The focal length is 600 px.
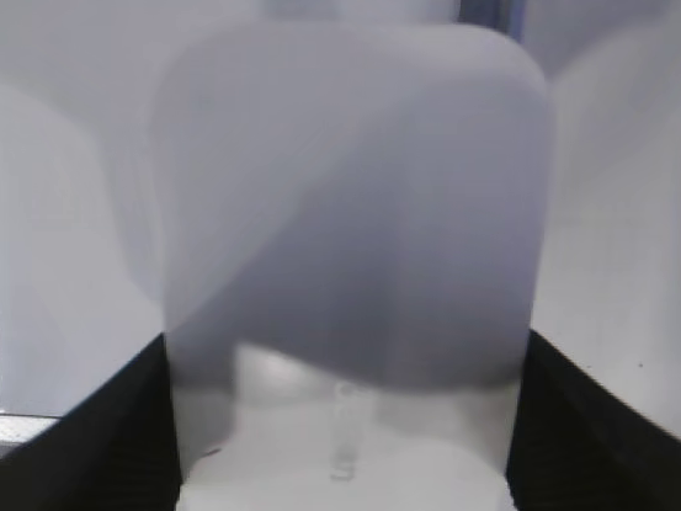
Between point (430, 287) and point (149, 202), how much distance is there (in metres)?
0.124

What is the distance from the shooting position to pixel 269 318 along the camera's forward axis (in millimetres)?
99

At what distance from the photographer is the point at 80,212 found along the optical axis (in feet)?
0.640

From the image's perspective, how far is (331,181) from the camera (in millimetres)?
92

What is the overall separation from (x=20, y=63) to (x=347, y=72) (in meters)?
0.139

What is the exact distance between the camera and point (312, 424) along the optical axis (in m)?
0.107

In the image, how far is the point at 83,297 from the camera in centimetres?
20.3

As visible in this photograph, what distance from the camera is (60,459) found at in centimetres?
7.6

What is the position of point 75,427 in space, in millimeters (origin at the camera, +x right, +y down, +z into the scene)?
(-36, 23, 84)

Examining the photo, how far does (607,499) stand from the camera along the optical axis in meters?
0.075

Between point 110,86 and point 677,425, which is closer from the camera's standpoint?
point 110,86

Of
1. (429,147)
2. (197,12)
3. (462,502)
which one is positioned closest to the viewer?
(429,147)

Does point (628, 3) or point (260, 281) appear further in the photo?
point (628, 3)

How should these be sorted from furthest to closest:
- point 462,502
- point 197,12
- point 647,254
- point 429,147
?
point 647,254, point 197,12, point 462,502, point 429,147

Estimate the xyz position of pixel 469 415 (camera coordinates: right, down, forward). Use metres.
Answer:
(0.023, 0.028, 0.108)

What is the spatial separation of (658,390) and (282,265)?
0.176m

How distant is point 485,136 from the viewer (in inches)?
3.58

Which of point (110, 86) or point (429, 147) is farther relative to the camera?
point (110, 86)

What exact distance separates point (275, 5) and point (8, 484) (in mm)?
144

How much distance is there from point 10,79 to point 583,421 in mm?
182

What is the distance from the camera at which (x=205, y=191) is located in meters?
0.092

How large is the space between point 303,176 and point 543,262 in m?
0.134

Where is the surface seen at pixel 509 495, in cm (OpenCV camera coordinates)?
(6.3, 9.0, 22.9)
